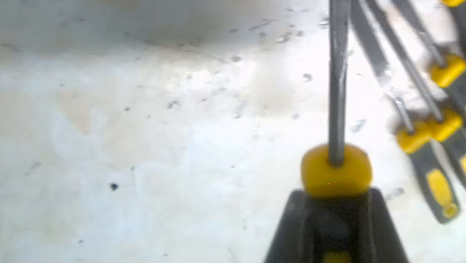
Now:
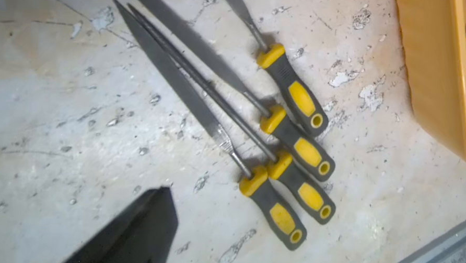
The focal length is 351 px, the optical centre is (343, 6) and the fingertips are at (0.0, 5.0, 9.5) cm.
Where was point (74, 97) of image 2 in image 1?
[248, 3]
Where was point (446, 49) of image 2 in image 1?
out of view
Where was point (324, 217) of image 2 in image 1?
out of view
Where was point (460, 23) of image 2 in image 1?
out of view
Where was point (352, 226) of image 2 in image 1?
out of view
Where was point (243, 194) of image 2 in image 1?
[400, 149]
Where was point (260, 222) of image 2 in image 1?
[408, 183]
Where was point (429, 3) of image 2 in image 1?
out of view
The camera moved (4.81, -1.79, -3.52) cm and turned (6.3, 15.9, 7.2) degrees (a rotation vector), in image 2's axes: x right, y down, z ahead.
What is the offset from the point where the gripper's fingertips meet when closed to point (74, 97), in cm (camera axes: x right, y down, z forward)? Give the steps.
Same point in image 1: (248, 3)
Lens distortion: small
With the camera's turn undone = (248, 3) rotated by (-6.3, -15.9, -7.2) degrees = (134, 64)
Shift in x = 134 - 74 = 60 px
Pixels from centre = 134 - 343 = -209 px
Depth = (focal length · move right - pixels from centre · move ahead) / shift = (351 · 4.81 - (-209) · (-3.52)) / 60 = (1688.31 - 735.68) / 60 = 952.63 / 60 = 15.9 cm
Right of the camera ≈ -12.2 cm
Down from the camera ≈ 3.8 cm
From the fingertips = (right, down, depth) - fingertips = (-12.2, 3.8, 15.9) - (0.0, 5.0, 9.5) = (-12.2, -1.2, 6.4) cm
Would the fingertips close on that exact spot? no
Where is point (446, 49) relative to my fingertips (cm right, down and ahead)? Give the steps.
Same point in image 1: out of view, so can't triangulate
Depth by eye ≈ 21.3 cm
Right of the camera = (x - centre x) · depth / focal length = (446 - 343) · 21.3 / 351 = 6.3 cm
Down from the camera = (y - centre y) · depth / focal length = (49 - 6) · 21.3 / 351 = 2.6 cm
From the fingertips = (right, down, depth) - fingertips = (6.3, 2.6, 21.3) - (0.0, 5.0, 9.5) = (6.3, -2.4, 11.8) cm
Would the fingertips close on that exact spot? no
